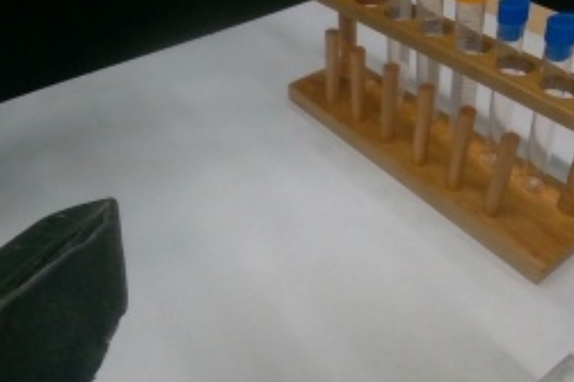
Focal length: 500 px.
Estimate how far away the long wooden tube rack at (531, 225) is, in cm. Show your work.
Real size ≈ 10.4 cm
Edges: (423, 196), (492, 40)
Size in pixels = √((492 − 423)² + (196 − 40)²) = 171 px
Distance from the camera = focal length × real size ÷ size in pixels = 500 × 10.4 ÷ 171 = 30.4 cm
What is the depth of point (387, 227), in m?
0.310
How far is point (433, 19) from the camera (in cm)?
30.5
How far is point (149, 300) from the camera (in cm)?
27.8
